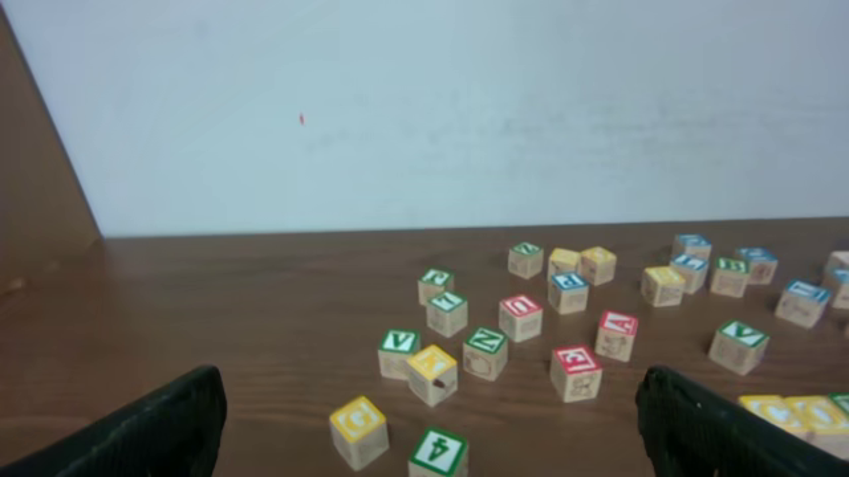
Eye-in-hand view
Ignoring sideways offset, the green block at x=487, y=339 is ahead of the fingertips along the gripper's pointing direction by 22.3 centimeters.
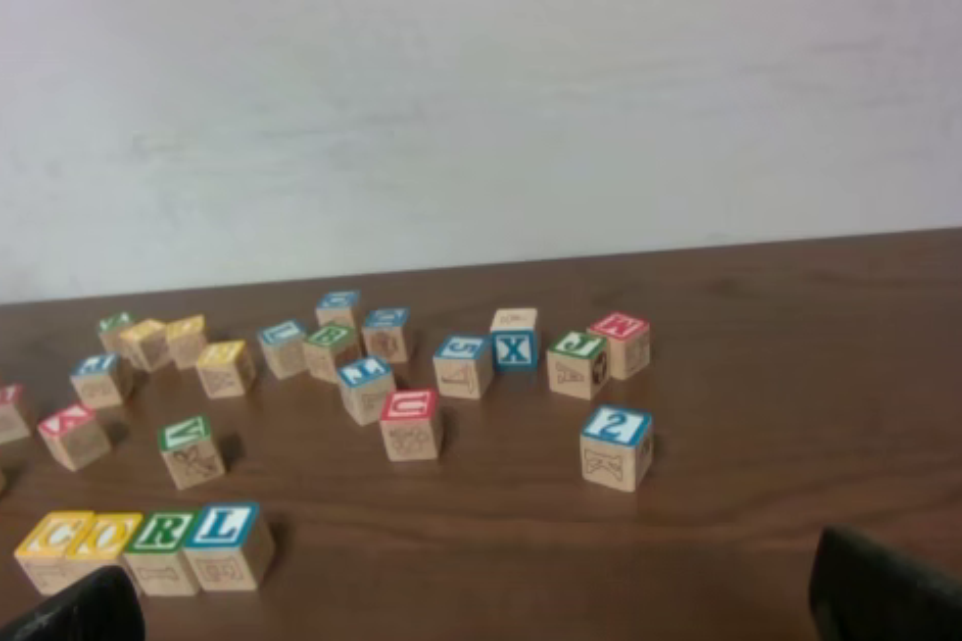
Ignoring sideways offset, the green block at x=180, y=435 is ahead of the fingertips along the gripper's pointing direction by 26.9 centimeters.
